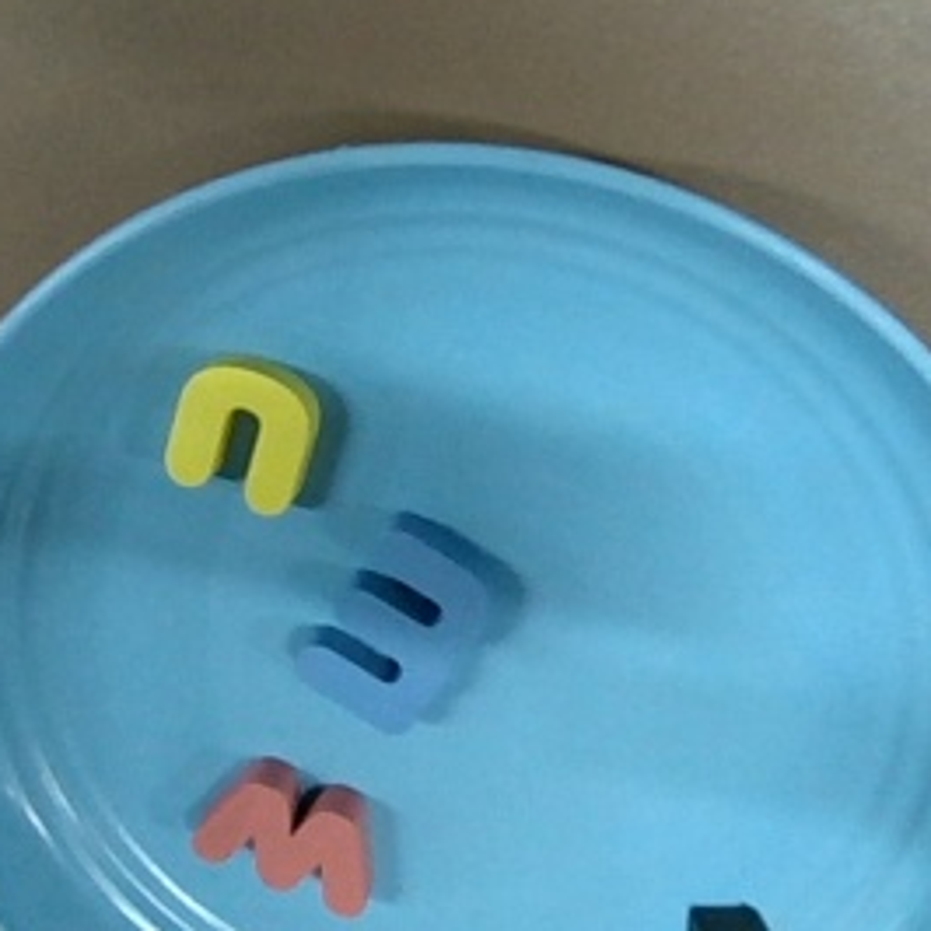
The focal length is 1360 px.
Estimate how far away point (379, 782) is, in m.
0.254
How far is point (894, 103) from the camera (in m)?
0.200
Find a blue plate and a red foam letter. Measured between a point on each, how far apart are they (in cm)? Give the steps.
Blue plate: at (775, 677), depth ≈ 23.1 cm
Red foam letter: at (253, 817), depth ≈ 25.4 cm
Gap in the image plane ≈ 9.6 cm
Depth gap = 25.4 − 23.1 = 2.3 cm
Total distance = √(gap in the image plane² + depth gap²) = √(9.6² + 2.3²) = 9.9 cm
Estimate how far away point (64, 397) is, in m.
0.229
